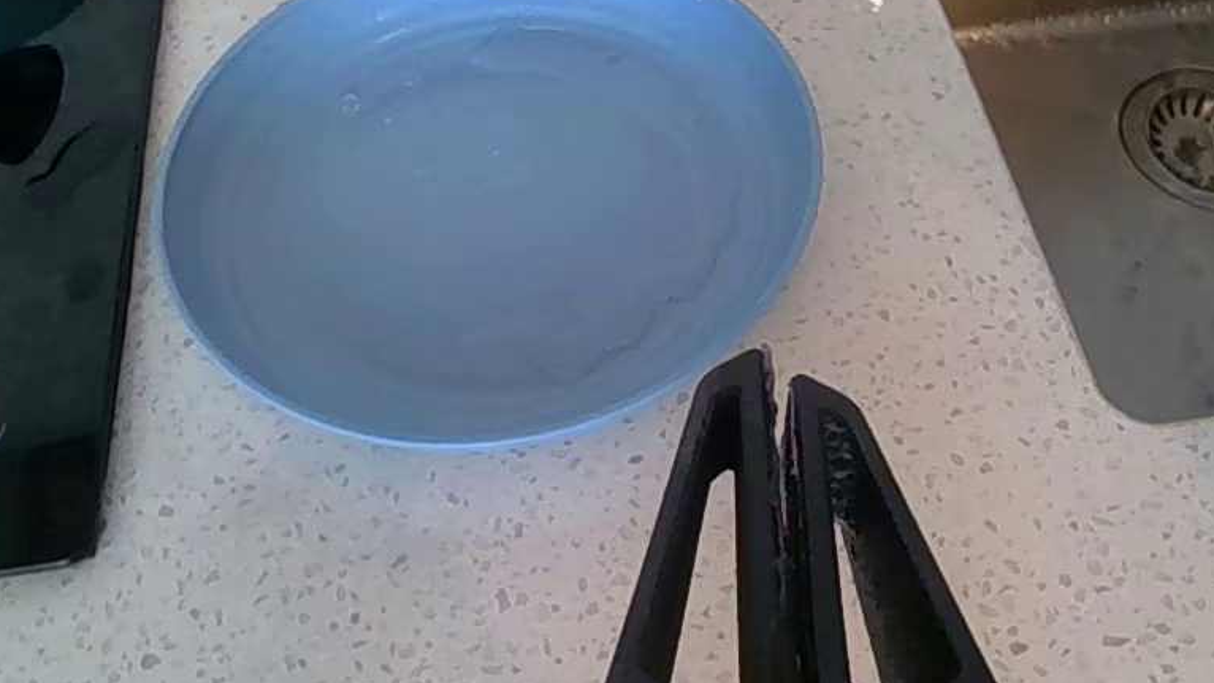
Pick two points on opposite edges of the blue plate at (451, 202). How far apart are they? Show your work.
Real size: about 21.2 cm
Edge pixels: (167, 277), (812, 107)
Size in the image = sqrt((812 - 167)^2 + (277 - 107)^2) = 667 px
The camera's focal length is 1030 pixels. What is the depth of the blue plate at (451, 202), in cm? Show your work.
Depth = focal length * real size / size in the image = 1030 * 21.2 / 667 = 32.7 cm
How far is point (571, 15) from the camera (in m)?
0.388
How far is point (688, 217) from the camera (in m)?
0.344
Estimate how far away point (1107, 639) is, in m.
0.278
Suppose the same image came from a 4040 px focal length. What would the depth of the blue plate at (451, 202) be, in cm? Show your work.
Depth = focal length * real size / size in the image = 4040 * 21.2 / 667 = 128.4 cm
